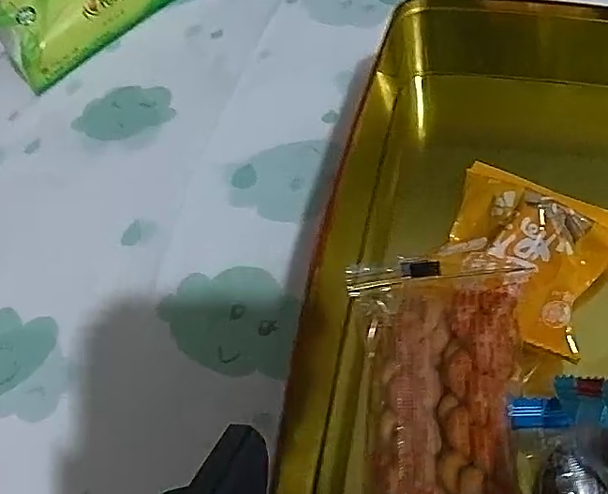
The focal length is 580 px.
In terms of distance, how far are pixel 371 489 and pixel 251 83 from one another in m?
0.219

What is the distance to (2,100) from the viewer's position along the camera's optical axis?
366 millimetres

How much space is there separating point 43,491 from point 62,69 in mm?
258

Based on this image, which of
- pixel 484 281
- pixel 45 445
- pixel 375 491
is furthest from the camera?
pixel 45 445

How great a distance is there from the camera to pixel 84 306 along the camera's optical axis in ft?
0.813

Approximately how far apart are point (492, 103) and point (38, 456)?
25.3 cm

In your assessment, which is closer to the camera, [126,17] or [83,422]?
[83,422]

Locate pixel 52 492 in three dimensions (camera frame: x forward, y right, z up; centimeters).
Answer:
(20.6, -10.8, -9.5)

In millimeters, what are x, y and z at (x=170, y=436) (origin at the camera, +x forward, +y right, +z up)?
(206, -53, -69)

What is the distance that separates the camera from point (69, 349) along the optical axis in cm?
23.9

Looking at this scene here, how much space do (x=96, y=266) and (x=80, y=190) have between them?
0.054 metres

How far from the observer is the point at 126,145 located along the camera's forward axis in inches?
11.69

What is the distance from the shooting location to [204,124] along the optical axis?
289mm

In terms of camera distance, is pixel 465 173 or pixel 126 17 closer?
pixel 465 173

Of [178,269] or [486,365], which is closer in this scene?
[486,365]

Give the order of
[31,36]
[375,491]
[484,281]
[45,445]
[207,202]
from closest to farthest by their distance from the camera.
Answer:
[375,491] → [484,281] → [45,445] → [207,202] → [31,36]

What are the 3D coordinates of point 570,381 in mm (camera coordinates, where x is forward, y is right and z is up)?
(143, 72, -37)

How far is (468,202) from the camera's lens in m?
0.208

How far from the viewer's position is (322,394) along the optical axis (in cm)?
17.7

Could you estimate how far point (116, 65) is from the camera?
13.55 inches

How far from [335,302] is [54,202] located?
7.25 inches

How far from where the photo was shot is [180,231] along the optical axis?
0.255 meters

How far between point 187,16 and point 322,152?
0.549 ft
